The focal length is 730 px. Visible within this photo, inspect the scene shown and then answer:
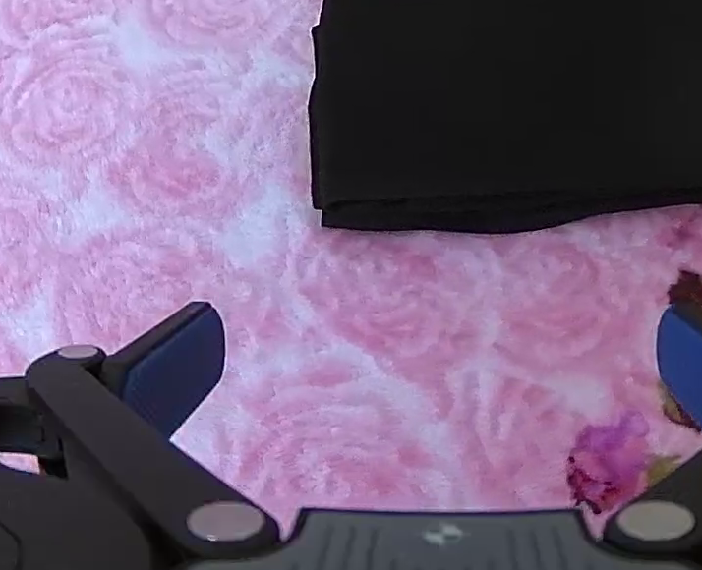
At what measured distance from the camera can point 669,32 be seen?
474 mm

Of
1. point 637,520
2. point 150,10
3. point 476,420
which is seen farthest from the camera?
point 150,10

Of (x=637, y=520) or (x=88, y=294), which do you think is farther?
(x=88, y=294)

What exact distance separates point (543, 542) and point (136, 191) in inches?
18.42

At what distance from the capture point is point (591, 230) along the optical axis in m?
0.45

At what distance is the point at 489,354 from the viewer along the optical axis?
421mm

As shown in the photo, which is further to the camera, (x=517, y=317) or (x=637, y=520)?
(x=517, y=317)

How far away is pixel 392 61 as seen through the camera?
1.560 ft

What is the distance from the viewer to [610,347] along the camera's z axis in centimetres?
41.5

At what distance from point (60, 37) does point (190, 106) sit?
0.14 m

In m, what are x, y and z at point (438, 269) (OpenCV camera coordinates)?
(0.053, -0.009, 0.447)

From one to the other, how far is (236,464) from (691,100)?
373mm

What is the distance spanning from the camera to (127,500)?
7.5cm

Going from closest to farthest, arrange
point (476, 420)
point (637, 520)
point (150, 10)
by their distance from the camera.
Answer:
point (637, 520) < point (476, 420) < point (150, 10)

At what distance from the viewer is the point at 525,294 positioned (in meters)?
0.43

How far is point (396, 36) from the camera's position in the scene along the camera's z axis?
0.48m

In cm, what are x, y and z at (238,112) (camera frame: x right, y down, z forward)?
(-8.2, -12.1, 51.3)

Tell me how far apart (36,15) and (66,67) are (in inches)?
2.85

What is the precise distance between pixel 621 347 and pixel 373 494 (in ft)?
0.55

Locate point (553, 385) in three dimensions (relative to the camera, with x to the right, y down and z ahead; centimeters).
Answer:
(11.4, 6.0, 41.0)

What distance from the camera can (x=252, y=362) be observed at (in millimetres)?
431

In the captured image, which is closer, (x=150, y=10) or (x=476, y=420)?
(x=476, y=420)

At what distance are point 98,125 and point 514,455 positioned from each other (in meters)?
0.37
